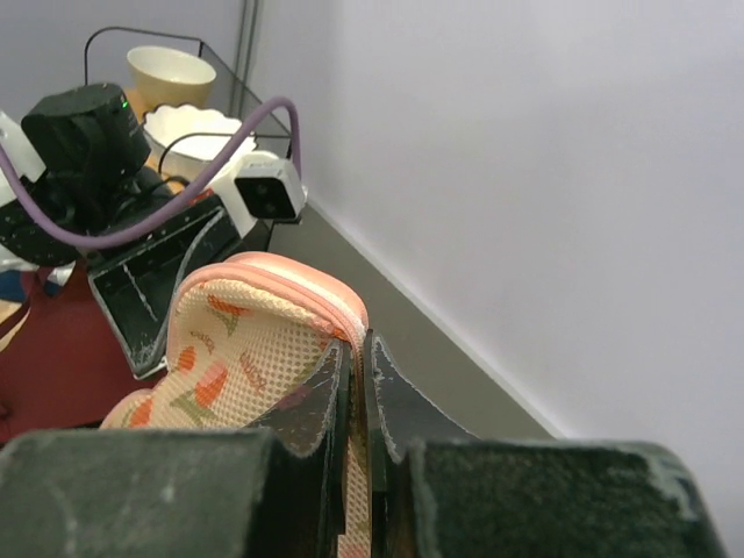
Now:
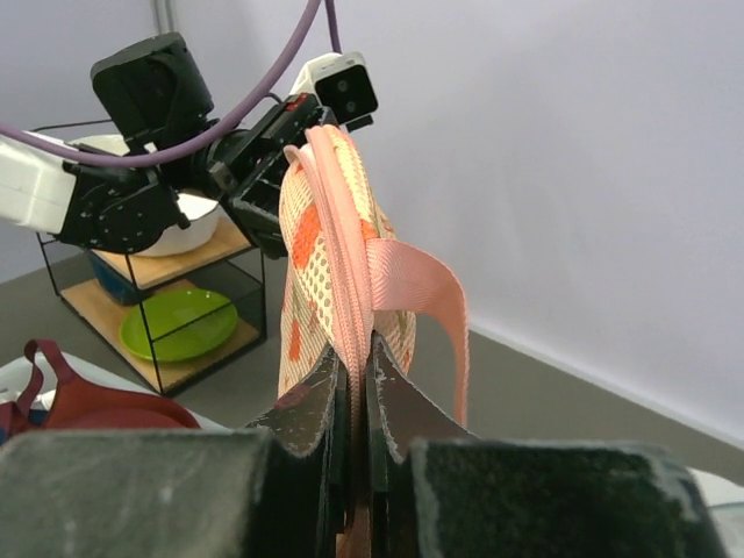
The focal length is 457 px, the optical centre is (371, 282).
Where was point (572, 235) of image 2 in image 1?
[553, 280]
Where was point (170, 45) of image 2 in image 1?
moved
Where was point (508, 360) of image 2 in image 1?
[461, 367]
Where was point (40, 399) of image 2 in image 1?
[55, 273]
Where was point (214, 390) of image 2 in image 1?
hidden
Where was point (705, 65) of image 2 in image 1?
[712, 177]
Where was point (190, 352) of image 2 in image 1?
hidden
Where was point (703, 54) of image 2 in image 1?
[714, 166]
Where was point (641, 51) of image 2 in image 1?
[664, 143]
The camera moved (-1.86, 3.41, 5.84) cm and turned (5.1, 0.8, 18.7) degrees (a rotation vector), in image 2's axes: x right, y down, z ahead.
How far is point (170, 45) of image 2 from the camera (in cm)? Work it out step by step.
Same point in image 1: it moved, so can't triangulate
Depth ≈ 28.9 cm
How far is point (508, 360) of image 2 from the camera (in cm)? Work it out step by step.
Same point in image 1: (461, 367)
Lens distortion: small
Without the rotation = (461, 367) rotated by (-5.1, -0.8, -18.7) degrees = (485, 376)
Parallax in x = 485 - 508 = -23 px
Pixels from centre = 485 - 371 = 114 px
Depth = (focal length · move right - pixels from centre · move ahead) / parallax = (457 · (-1.86) - 114 · 5.84) / (-23) = (-850.02 - 665.76) / (-23) = -1515.78 / (-23) = 65.9 cm
